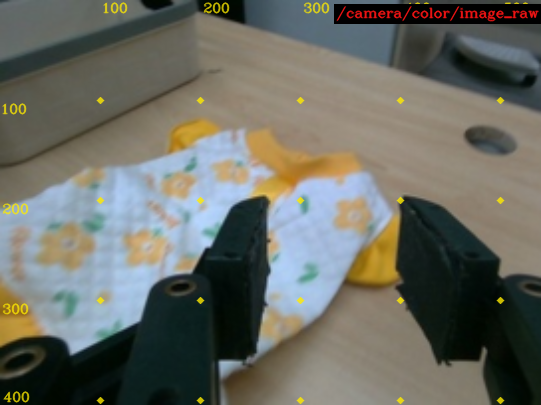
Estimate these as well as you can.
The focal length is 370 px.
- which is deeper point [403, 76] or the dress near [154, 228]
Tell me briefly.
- It would be point [403, 76].
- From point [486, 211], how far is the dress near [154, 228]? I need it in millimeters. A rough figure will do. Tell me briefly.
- Best guess: 248 millimetres.
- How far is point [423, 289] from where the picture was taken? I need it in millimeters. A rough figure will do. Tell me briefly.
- It's 81 millimetres away.
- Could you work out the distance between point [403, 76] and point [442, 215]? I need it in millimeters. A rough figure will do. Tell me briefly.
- 407 millimetres
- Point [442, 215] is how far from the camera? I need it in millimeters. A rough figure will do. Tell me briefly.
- Maybe 85 millimetres.
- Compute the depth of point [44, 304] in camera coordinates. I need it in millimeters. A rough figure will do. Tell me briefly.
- It's roughly 222 millimetres from the lens.
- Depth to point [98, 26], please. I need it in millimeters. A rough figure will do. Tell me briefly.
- It's roughly 517 millimetres from the lens.
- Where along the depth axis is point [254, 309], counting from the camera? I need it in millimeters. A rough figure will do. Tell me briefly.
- Its depth is about 78 millimetres.
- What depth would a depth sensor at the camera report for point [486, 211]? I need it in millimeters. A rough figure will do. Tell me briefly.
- I'd say 275 millimetres.
